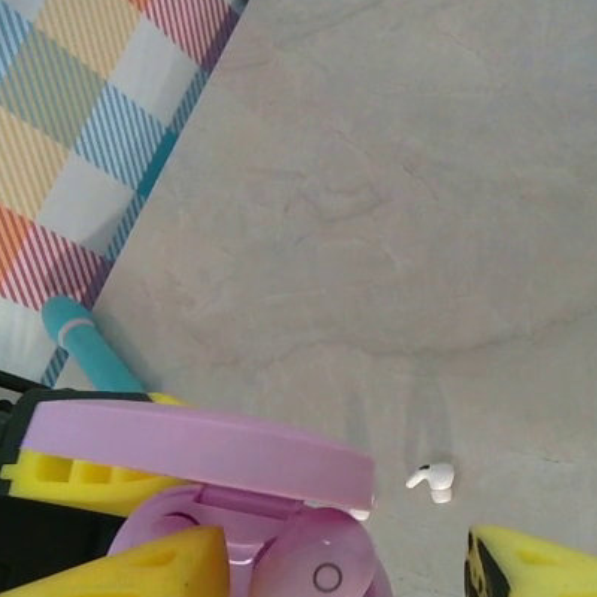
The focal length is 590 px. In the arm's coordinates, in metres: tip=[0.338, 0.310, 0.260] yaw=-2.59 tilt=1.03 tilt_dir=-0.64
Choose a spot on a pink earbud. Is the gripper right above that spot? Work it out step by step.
Pink earbud: pixel (315, 579)
Going straight down, the gripper lands at: (345, 556)
Error right in the image: about -0.004 m
Error up in the image: about -0.003 m
Image right, in the arm's axes = (cos(yaw), sin(yaw)) = (cos(-2.59), sin(-2.59)) = (-0.852, -0.524)
Image up, in the arm's axes = (-sin(yaw), cos(yaw)) = (0.524, -0.852)
Move = error right * image right + error up * image up = -0.004 * (-0.852, -0.524) + (-0.003) * (0.524, -0.852) = (0.002, 0.005) m
New position = tip + move = (0.338, 0.310) + (0.002, 0.005) = (0.340, 0.315) m
Distance to move = sqrt(0.002^2 + 0.005^2) = 0.005 m
Lined up (within 0.02 m)? 0.005 < 0.02, so yes
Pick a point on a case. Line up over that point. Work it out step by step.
Case: pixel (181, 445)
Going straight down, the gripper lands at: (345, 556)
Error right in the image: about -0.006 m
Error up in the image: about 0.012 m
Image right, in the arm's axes = (cos(yaw), sin(yaw)) = (cos(-2.59), sin(-2.59)) = (-0.852, -0.524)
Image up, in the arm's axes = (-sin(yaw), cos(yaw)) = (0.524, -0.852)
Move = error right * image right + error up * image up = -0.006 * (-0.852, -0.524) + 0.012 * (0.524, -0.852) = (0.011, -0.007) m
New position = tip + move = (0.338, 0.310) + (0.011, -0.007) = (0.349, 0.303) m
Distance to move = sqrt(0.011^2 + (-0.007)^2) = 0.013 m
Lined up before the move (within 0.02 m)? 0.013 < 0.02, so yes
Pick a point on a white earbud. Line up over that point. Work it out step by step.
White earbud: pixel (432, 481)
Going straight down, the gripper lands at: (345, 556)
Error right in the image: about -0.086 m, after correcting for the viewing angle (in raw pixels, the point is right of the landing spot)
Error up in the image: about 0.066 m
Image right, in the arm's axes = (cos(yaw), sin(yaw)) = (cos(-2.59), sin(-2.59)) = (-0.852, -0.524)
Image up, in the arm's axes = (-sin(yaw), cos(yaw)) = (0.524, -0.852)
Move = error right * image right + error up * image up = -0.086 * (-0.852, -0.524) + 0.066 * (0.524, -0.852) = (0.108, -0.011) m
New position = tip + move = (0.338, 0.310) + (0.108, -0.011) = (0.446, 0.299) m
Distance to move = sqrt(0.108^2 + (-0.011)^2) = 0.109 m
Lined up before the move (within 0.02 m)? 0.109 >= 0.02, so no
